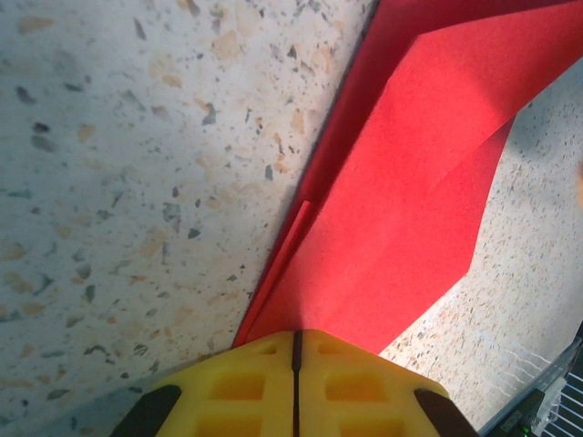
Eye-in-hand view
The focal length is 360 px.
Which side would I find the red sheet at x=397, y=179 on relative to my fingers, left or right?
Right, that's it.
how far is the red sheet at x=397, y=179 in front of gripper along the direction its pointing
Something like 2.1cm.
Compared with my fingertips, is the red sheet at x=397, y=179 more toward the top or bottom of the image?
The red sheet at x=397, y=179 is nearer the top of the image than the fingertips.
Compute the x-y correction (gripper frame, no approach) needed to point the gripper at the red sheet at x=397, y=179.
Shift 2.6cm right and 3.9cm up.
